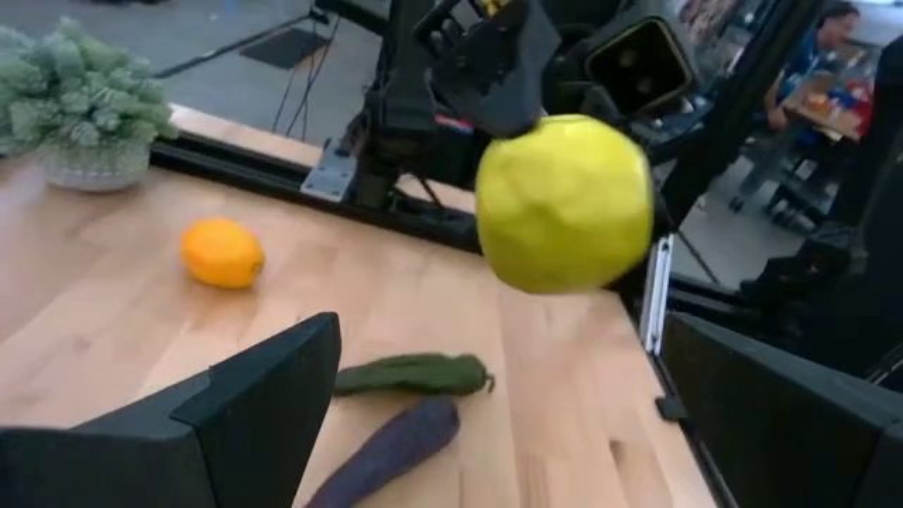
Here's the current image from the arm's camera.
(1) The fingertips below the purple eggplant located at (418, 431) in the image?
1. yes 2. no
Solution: 2.
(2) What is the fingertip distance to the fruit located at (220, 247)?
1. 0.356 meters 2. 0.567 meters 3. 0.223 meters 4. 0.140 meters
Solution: 1.
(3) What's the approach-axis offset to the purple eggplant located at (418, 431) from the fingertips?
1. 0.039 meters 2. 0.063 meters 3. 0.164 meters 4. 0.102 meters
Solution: 3.
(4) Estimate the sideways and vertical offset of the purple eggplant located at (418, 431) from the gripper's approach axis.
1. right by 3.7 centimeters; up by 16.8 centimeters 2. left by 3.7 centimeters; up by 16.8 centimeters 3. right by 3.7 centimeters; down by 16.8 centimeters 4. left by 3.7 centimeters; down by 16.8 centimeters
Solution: 4.
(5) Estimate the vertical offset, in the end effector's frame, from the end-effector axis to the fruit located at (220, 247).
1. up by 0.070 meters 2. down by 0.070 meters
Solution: 2.
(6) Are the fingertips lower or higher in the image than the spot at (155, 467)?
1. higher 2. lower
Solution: 1.
